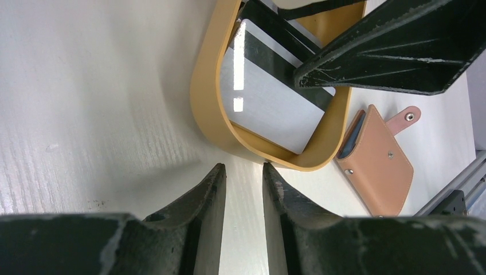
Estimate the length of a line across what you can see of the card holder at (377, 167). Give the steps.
True size ≈ 9.4 cm
Opposite edges: (369, 210), (381, 117)
Apparent size = √((381 - 369)² + (210 - 117)²) = 94 px
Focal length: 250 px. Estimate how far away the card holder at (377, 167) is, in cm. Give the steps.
Distance from the camera = focal length · true size / apparent size = 250 · 9.4 / 94 = 25.0 cm
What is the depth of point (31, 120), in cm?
11.2
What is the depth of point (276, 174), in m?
0.121
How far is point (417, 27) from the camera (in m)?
0.111
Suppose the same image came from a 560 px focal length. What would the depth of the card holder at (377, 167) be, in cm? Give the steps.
Distance from the camera = focal length · true size / apparent size = 560 · 9.4 / 94 = 56.0 cm
